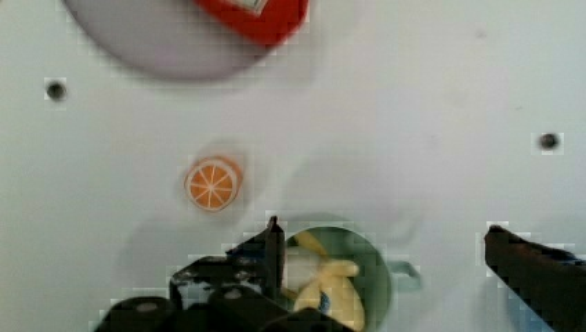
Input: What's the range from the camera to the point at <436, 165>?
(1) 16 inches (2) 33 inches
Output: 1
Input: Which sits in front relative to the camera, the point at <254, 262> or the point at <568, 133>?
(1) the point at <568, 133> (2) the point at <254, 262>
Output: 2
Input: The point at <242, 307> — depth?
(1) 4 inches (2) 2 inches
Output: 1
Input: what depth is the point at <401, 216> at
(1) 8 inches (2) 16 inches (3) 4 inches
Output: 2
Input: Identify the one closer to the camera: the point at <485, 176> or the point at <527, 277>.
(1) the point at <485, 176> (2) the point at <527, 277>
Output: 2
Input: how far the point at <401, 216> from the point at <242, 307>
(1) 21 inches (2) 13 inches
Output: 2
